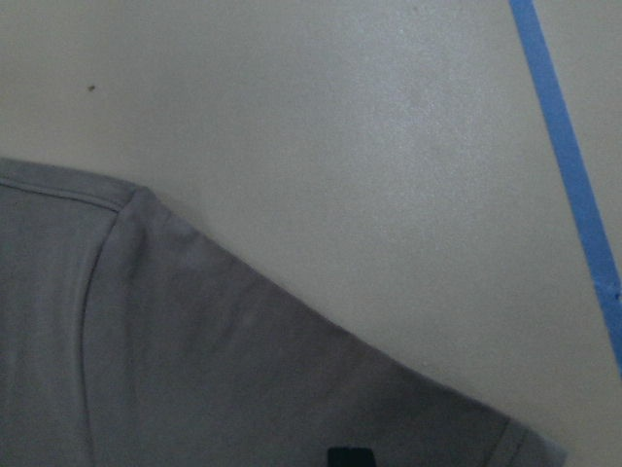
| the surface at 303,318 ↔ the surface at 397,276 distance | 44 millimeters |
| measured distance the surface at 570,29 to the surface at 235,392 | 220 millimeters |
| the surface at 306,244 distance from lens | 200 millimeters |
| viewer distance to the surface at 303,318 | 192 millimeters |
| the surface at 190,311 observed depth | 198 millimeters |
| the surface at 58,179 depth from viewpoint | 226 millimeters |
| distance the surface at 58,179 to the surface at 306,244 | 131 millimeters |
